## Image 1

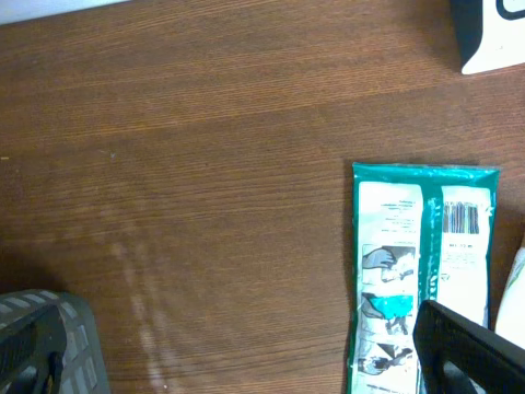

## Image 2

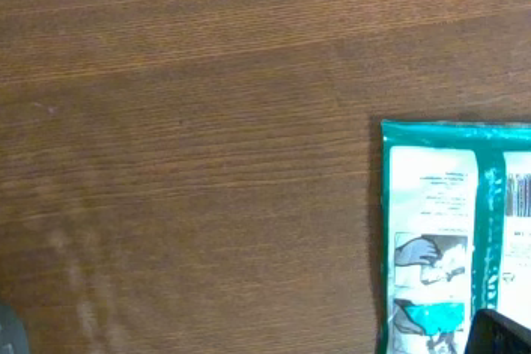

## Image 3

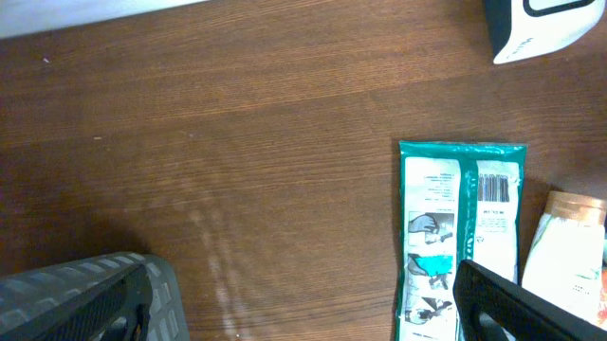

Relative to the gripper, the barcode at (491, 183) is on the right.
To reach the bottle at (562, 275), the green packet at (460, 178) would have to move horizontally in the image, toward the right.
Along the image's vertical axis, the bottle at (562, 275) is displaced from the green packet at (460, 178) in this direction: down.
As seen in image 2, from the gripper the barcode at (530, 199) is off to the right.
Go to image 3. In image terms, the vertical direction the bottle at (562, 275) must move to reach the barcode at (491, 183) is up.
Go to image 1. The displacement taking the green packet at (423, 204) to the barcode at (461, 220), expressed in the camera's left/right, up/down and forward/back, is 0.036 m to the right, 0.016 m down and 0.002 m back.
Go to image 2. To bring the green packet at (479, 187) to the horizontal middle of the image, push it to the left.
